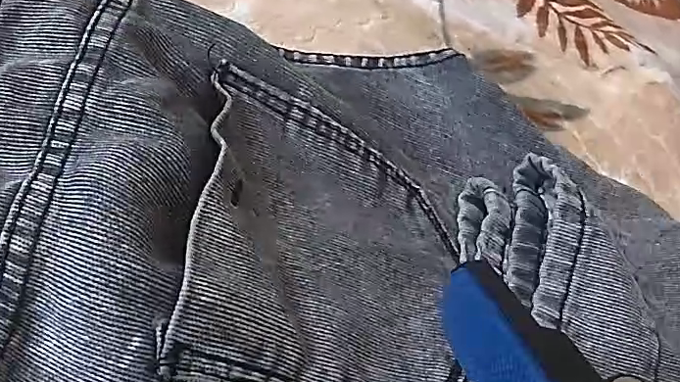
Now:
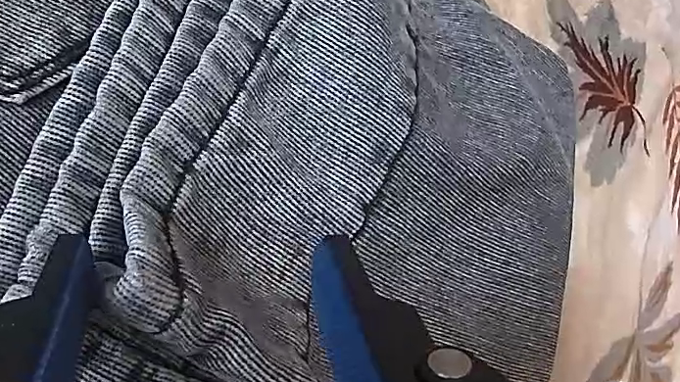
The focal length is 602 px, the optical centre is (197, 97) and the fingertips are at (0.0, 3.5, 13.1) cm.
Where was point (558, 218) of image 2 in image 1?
out of view
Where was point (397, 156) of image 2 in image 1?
[653, 361]
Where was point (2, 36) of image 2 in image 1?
[413, 374]
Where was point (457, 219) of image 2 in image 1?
out of view
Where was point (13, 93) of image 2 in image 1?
out of view
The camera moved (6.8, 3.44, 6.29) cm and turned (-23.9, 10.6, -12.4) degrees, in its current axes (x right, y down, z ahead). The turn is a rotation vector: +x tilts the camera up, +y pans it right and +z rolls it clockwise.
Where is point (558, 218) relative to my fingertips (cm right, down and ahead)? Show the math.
In image 1: out of view, so can't triangulate
Estimated depth ≈ 20.6 cm
Right of the camera ≈ 14.4 cm
Down from the camera ≈ 4.9 cm
Offset = (right, down, depth) - fingertips = (14.4, 4.9, 20.6) - (0.0, 3.5, 13.1) = (14.4, 1.4, 7.5) cm
Would closing now pinch that exact spot? no
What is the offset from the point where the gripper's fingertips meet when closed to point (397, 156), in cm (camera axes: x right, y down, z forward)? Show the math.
In image 1: (653, 361)
Lens distortion: too large to triangulate
Estimated depth ≈ 16.5 cm
Right of the camera ≈ 5.7 cm
Down from the camera ≈ 1.7 cm
Offset = (right, down, depth) - fingertips = (5.7, 1.7, 16.5) - (0.0, 3.5, 13.1) = (5.7, -1.8, 3.4) cm
Would closing now pinch that exact spot? no
